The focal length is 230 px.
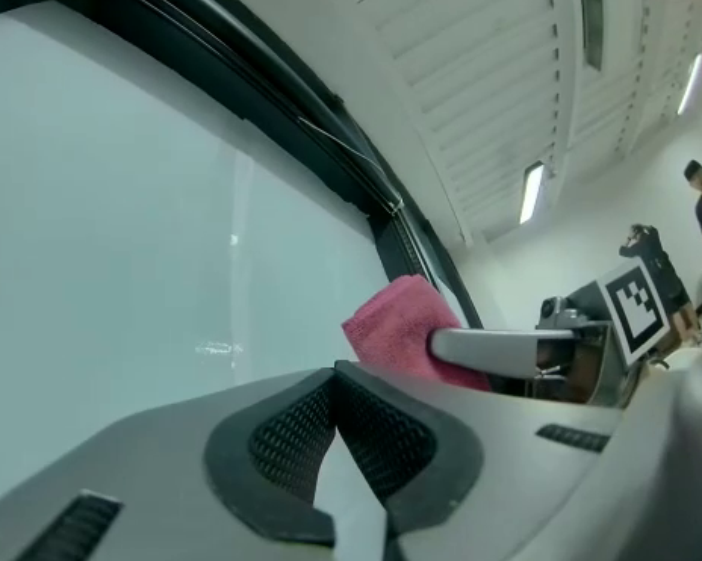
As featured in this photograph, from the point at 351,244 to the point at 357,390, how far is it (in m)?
0.385

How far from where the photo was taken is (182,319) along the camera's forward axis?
0.134 metres

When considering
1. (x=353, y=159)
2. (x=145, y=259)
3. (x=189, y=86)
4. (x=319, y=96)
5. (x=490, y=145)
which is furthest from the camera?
(x=490, y=145)

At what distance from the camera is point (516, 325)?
2.594 metres

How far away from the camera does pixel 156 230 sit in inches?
5.36

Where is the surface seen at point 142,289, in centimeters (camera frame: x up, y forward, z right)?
(-0.9, 11.6, -13.6)

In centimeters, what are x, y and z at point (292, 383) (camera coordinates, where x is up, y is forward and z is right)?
(-4.4, 9.2, -2.4)

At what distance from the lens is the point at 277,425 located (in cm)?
6.8

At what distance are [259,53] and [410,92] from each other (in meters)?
1.362

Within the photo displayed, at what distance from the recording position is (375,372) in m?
0.101

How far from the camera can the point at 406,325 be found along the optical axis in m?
0.179

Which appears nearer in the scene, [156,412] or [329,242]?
[156,412]

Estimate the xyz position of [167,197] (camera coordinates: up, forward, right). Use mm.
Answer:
(69, 152, -158)

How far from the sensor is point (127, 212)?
11.8cm

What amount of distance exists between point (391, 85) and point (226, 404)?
62.25 inches

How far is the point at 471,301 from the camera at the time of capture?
211.1 centimetres

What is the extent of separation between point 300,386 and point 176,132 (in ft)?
0.923

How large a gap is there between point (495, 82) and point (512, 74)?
0.176 metres

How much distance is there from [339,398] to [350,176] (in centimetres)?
46.0

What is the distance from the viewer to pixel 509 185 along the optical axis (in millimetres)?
2447

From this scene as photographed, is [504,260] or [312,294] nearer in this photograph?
[312,294]

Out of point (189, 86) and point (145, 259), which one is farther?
point (189, 86)

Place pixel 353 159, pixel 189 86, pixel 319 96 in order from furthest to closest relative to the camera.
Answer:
pixel 319 96 → pixel 353 159 → pixel 189 86
